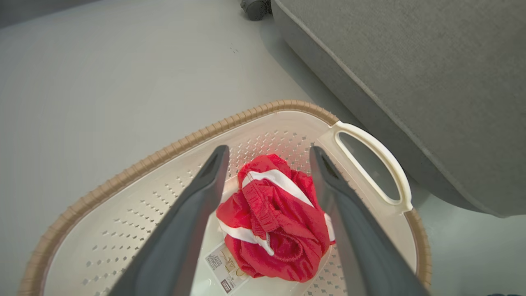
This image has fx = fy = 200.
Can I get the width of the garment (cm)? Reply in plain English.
To fit around the garment, the fingers should spread 13.5 cm.
